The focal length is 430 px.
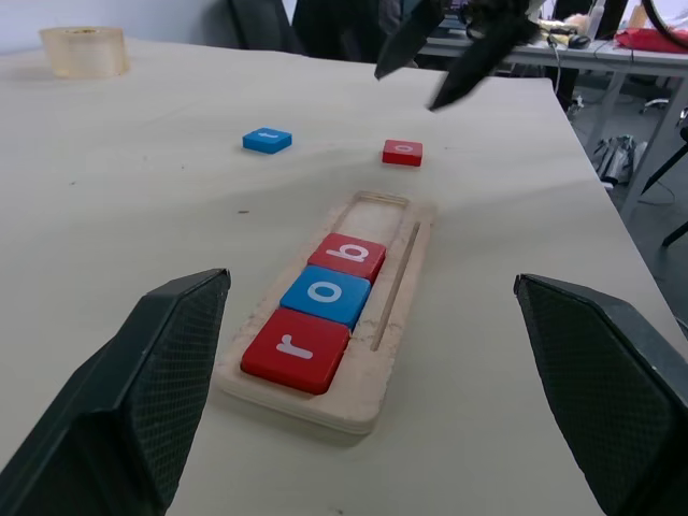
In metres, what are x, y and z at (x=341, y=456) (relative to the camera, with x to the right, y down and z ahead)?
(-0.001, 0.065, 0.140)

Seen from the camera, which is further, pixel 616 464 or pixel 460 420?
pixel 460 420

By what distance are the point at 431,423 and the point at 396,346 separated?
0.037 meters

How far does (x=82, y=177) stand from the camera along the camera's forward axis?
312 millimetres

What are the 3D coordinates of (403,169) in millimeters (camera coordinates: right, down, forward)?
(50, -77, 356)

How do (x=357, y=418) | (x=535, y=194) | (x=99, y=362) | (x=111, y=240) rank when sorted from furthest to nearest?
(x=535, y=194), (x=111, y=240), (x=357, y=418), (x=99, y=362)

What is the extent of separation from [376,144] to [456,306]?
0.236 metres

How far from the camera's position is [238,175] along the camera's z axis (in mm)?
329

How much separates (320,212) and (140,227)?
0.367ft

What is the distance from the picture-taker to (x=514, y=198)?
0.323 metres

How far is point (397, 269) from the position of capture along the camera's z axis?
0.751ft

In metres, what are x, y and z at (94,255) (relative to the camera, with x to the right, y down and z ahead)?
(-0.136, -0.003, 0.229)

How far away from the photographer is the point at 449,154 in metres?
0.393

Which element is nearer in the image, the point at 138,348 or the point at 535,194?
the point at 138,348

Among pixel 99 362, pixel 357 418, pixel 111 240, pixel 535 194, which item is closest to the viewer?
pixel 99 362

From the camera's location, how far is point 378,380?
16.4 cm

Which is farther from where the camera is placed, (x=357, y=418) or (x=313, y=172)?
(x=313, y=172)

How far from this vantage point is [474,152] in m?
0.402

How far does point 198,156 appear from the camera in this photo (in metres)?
0.358

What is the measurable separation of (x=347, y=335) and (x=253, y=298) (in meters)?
0.056

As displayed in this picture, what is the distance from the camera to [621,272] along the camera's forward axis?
0.247 meters

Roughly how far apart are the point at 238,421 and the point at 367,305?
0.252 ft

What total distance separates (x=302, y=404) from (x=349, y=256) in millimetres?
90
